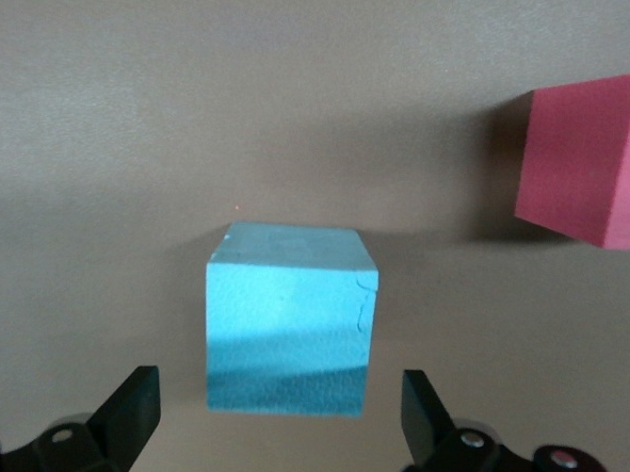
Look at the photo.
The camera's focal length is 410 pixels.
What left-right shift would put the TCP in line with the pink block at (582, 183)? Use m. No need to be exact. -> 0.12 m to the right or so.
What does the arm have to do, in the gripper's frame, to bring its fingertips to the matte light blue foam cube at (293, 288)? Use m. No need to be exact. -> Should be 0.01 m to the right, 0.05 m up and 0.02 m back.
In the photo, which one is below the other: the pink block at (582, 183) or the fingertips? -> In the photo, the fingertips are below the pink block at (582, 183).
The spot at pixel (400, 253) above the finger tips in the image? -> Yes.
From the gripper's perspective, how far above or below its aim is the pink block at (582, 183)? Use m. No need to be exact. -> Around 0.08 m up, I think.
